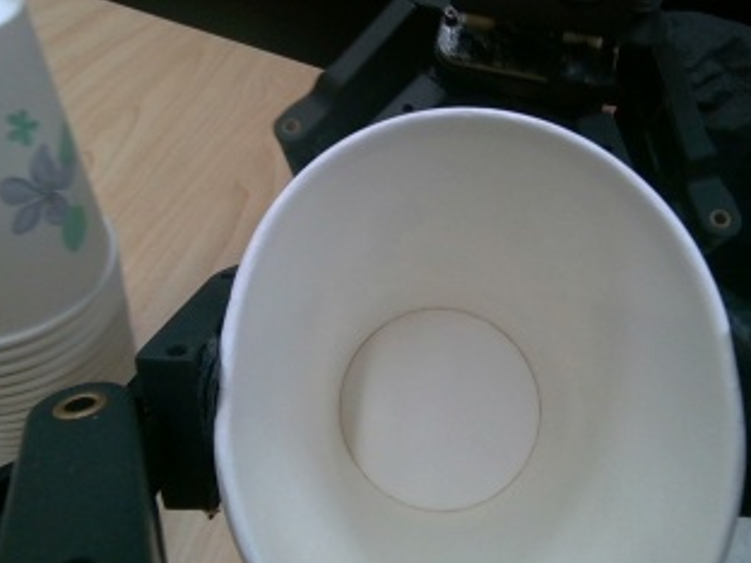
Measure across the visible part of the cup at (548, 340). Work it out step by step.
Actual size: about 7.3 cm
Edges: (222, 340), (728, 340)
Apparent size = 728 - 222 = 506 px
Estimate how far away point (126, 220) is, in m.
0.312
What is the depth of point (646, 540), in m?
0.077
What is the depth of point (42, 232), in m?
0.138
